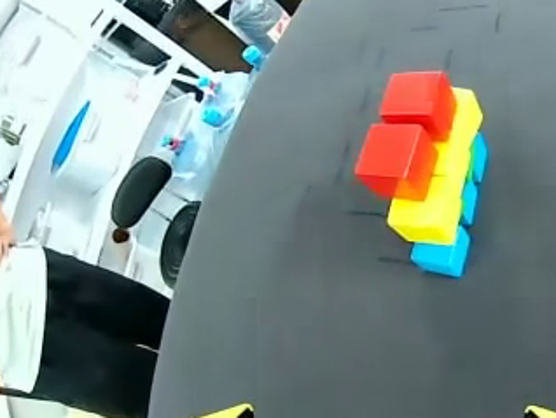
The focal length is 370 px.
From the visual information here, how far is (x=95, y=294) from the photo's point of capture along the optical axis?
0.799 meters

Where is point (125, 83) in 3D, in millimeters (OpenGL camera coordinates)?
(-827, 665, -1732)

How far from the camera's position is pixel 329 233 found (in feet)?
1.086

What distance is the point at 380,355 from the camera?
0.253m

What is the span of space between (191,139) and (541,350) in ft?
4.584

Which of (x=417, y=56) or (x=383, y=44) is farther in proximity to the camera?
(x=383, y=44)

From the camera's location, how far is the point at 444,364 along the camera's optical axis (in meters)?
0.218

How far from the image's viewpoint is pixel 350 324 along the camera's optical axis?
28.1cm

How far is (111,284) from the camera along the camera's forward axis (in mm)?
855

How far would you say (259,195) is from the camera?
16.50 inches

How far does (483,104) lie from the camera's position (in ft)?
0.907

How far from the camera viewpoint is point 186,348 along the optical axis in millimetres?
414

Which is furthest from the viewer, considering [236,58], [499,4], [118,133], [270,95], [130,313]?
[236,58]

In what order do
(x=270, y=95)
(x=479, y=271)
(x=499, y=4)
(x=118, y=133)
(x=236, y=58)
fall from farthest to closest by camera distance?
(x=236, y=58) > (x=118, y=133) > (x=270, y=95) > (x=499, y=4) > (x=479, y=271)

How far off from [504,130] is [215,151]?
1.169m

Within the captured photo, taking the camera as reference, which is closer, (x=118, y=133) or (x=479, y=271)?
(x=479, y=271)

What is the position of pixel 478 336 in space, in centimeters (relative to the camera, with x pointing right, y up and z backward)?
(13.3, -8.5, -21.0)

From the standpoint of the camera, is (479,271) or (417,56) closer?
(479,271)

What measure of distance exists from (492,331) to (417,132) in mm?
146

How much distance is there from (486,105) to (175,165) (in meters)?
1.306

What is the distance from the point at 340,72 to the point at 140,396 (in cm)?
80.4

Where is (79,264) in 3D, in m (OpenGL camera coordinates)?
(-0.502, -0.108, -0.815)
